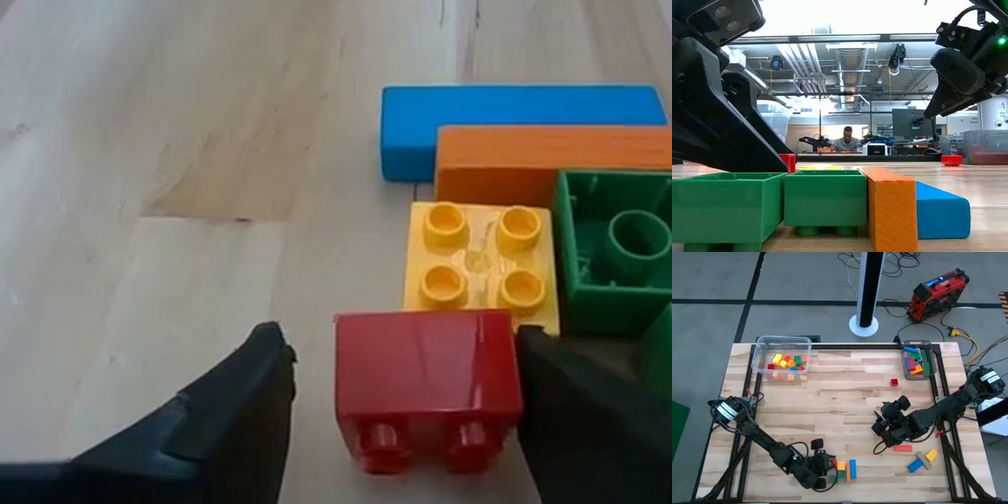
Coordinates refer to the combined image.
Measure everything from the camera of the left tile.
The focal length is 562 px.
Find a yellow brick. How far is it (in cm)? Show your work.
Pixel: (482, 261)
Opposite edges: (407, 259), (554, 270)
Apparent size = sqrt((554 - 407)^2 + (270 - 259)^2) = 147 px
Physical size ≈ 3.1 cm
Depth = focal length * physical size / apparent size = 562 * 3.1 / 147 = 11.9 cm
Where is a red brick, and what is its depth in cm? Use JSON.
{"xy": [425, 387], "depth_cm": 9.0}
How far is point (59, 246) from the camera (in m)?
0.156
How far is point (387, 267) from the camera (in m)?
0.144
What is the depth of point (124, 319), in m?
0.142
